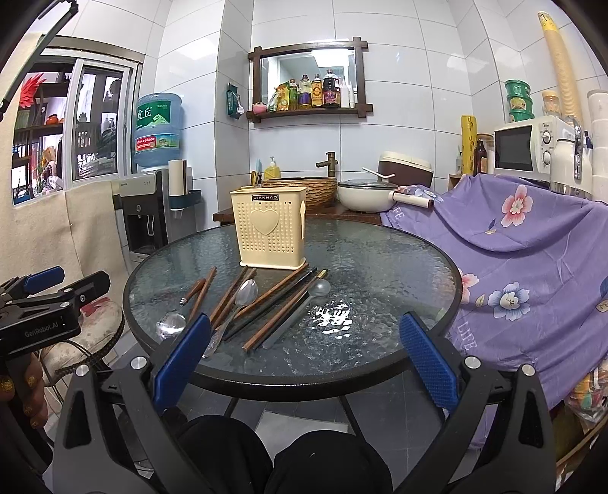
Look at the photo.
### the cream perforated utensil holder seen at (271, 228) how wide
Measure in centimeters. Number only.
13.7

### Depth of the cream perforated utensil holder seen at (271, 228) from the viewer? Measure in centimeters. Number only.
44.3

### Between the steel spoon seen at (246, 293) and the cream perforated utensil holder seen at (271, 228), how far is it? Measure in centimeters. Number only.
14.7

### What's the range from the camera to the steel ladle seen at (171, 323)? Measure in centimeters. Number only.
26.9

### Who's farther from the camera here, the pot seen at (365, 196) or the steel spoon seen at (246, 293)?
pot

